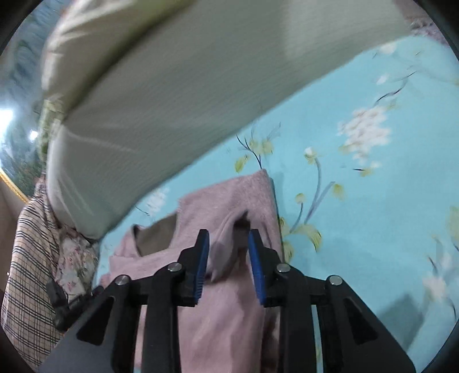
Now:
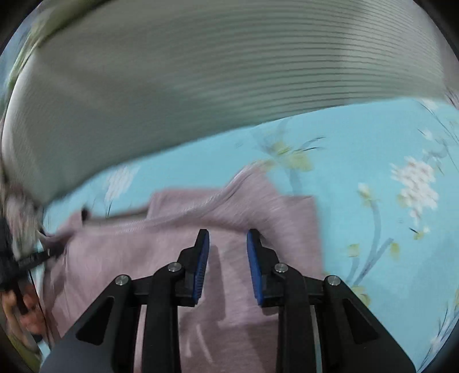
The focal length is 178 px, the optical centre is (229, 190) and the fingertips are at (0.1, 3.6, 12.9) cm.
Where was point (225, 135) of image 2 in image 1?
[220, 146]
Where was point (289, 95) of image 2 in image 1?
[256, 100]
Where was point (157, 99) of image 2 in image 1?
[166, 134]
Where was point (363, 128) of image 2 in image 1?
[315, 103]
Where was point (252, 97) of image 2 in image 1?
[231, 112]
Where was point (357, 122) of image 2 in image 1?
[310, 99]
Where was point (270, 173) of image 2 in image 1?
[248, 164]
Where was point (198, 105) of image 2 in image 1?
[195, 130]
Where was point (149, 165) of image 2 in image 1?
[174, 183]
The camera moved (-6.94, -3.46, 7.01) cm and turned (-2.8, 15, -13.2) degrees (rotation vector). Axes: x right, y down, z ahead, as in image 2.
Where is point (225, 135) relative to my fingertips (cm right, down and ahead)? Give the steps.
In image 1: (220, 146)
Lens distortion: small
Corrected for the turn = (220, 146) rotated by (2.8, -15, 13.2) degrees = (184, 128)
Parallax in x = 184 − 225 = -41 px
Pixels from centre = 184 − 229 = -45 px
Depth = (focal length × move right − pixels from centre × move ahead) / parallax = (178 × (-6.94) − (-45) × 7.01) / (-41) = (-1235.32 − (-315.45)) / (-41) = -919.87 / (-41) = 22.4 cm
Right of the camera ≈ -0.6 cm
Down from the camera ≈ -7.1 cm
Offset = (right, down, depth) − fingertips = (-0.6, -7.1, 22.4) − (0.1, 3.6, 12.9) = (-0.7, -10.7, 9.5) cm
Between the fingers? no
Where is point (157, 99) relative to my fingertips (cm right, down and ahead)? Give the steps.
In image 1: (166, 134)
Lens distortion: too large to triangulate
Depth by eye ≈ 19.5 cm
Right of the camera ≈ -9.5 cm
Down from the camera ≈ -11.9 cm
Offset = (right, down, depth) − fingertips = (-9.5, -11.9, 19.5) − (0.1, 3.6, 12.9) = (-9.6, -15.5, 6.6) cm
Between the fingers? no
